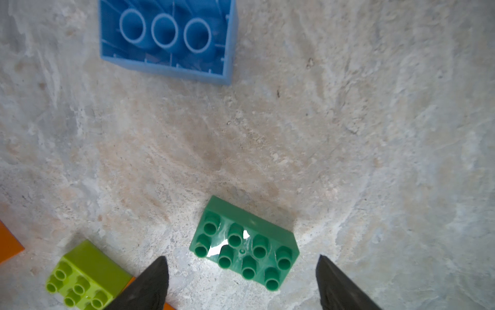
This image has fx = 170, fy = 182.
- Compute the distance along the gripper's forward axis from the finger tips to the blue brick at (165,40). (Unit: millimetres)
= 43
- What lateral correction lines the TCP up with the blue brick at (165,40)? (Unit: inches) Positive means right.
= -1.5
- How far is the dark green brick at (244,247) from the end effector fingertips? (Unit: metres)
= 0.014
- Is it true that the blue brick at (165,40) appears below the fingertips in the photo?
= no
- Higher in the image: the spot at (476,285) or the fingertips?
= the fingertips
